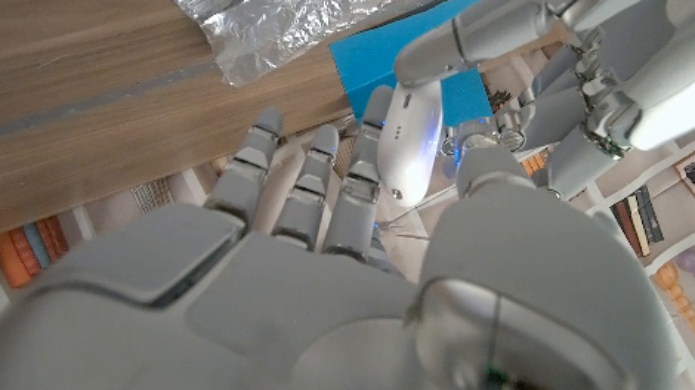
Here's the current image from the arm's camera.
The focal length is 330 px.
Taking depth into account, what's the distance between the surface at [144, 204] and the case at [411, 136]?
60.2 cm
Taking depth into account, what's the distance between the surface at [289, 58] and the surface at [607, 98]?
24.7 cm
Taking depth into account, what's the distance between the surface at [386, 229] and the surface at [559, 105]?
47.1 cm
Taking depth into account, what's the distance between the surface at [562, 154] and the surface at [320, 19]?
21.5 cm
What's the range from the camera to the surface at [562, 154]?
14.9 cm
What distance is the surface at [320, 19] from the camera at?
27.5 cm
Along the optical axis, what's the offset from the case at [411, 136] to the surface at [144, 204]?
46.8 cm
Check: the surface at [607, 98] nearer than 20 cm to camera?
yep
